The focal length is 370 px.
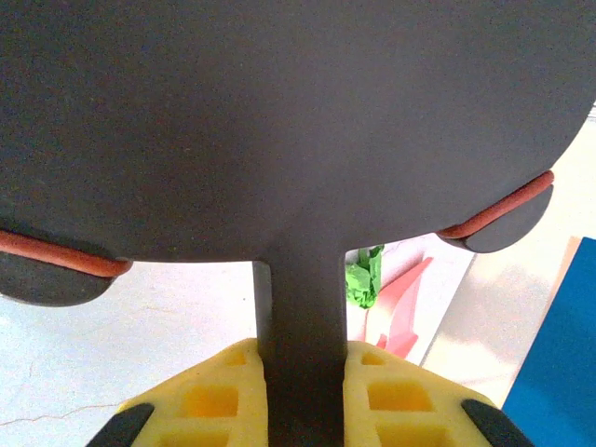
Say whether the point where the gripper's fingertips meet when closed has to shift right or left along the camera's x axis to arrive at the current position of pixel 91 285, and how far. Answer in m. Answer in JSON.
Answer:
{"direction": "left", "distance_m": 0.039}

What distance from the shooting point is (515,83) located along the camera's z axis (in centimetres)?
7.0

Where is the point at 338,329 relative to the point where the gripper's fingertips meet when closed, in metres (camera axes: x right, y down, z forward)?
(0.007, -0.012, -0.015)

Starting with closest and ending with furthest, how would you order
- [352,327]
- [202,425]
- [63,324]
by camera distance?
1. [202,425]
2. [63,324]
3. [352,327]

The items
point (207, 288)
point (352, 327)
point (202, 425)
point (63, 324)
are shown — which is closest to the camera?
point (202, 425)

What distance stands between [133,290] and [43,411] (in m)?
0.079

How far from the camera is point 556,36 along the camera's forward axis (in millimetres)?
71

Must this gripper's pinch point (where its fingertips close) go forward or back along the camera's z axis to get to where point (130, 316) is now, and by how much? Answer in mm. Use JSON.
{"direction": "forward", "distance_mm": 125}

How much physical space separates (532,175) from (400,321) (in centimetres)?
46.0

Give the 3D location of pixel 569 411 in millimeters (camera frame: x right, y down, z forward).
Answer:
(411, 285, 550)

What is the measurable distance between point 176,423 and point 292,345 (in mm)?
26

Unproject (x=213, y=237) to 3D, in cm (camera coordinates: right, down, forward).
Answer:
(-1.6, 0.3, 6.7)

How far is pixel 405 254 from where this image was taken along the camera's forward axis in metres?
0.450

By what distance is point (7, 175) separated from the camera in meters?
0.057

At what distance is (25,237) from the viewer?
0.199 feet

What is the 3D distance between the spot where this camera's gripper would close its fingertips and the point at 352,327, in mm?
338

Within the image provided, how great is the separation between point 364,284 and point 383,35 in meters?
0.302

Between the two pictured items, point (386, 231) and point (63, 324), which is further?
point (63, 324)

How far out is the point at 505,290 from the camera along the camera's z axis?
25.81 inches

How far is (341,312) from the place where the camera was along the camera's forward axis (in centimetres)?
7.8

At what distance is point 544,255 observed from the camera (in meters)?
0.641

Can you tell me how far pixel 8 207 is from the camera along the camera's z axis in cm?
5.8

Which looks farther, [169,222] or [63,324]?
[63,324]

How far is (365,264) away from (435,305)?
288mm

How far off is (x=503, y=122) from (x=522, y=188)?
1.7 cm

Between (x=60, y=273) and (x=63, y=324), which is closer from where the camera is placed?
(x=60, y=273)

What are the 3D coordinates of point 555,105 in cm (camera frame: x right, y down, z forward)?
(5.3, -2.4, 7.5)
